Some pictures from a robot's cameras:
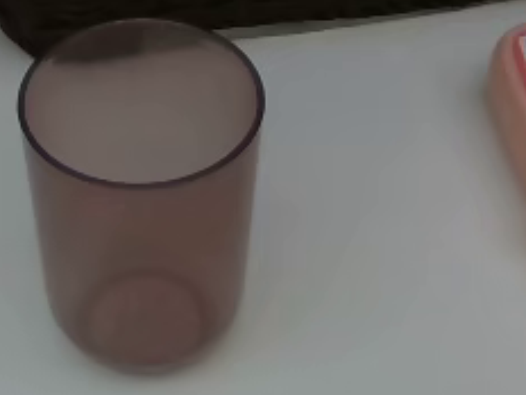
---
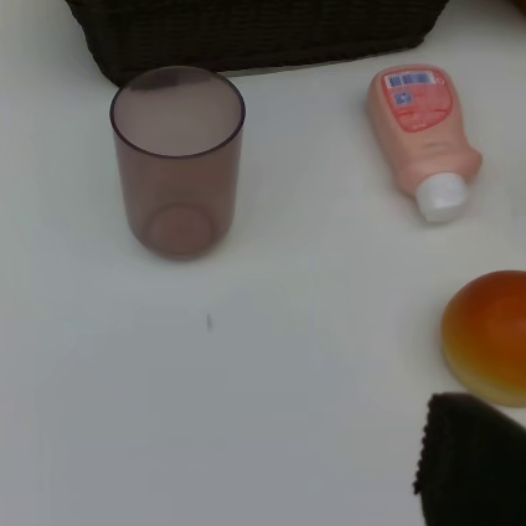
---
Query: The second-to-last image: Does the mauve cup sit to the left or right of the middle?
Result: left
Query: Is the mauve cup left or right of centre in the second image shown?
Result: left
